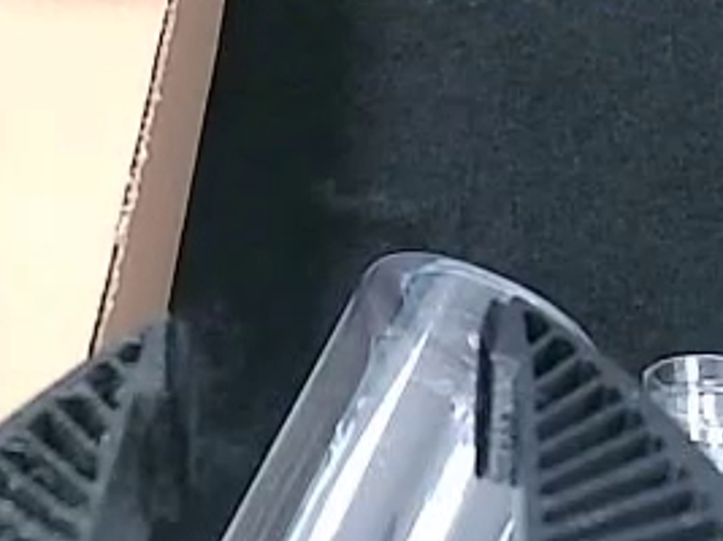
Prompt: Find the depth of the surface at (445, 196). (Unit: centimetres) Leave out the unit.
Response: 23.5

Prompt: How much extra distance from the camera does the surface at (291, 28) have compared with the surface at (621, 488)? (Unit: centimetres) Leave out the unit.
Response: 14.5

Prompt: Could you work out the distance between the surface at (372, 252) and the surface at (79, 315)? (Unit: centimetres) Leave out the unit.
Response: 5.5

